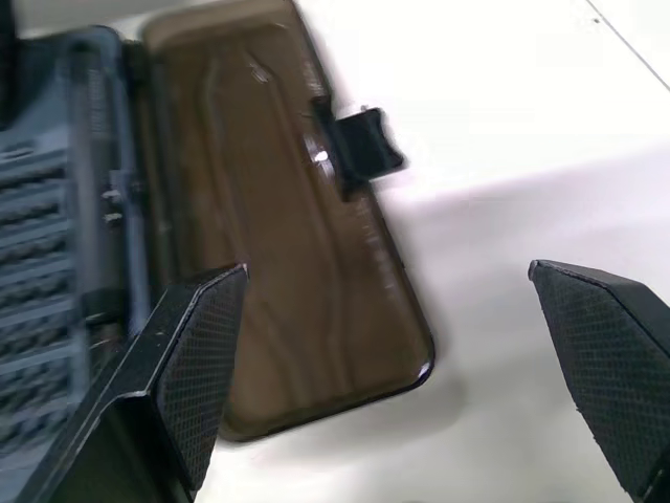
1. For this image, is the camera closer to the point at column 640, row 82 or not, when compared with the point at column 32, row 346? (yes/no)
No.
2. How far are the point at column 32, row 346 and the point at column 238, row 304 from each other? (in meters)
Around 0.090m.
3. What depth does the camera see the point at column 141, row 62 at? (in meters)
Around 0.199m.
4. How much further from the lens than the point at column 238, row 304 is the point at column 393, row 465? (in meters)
Around 0.032m.
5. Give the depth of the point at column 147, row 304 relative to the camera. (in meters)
Around 0.143m.
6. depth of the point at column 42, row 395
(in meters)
Around 0.130m.
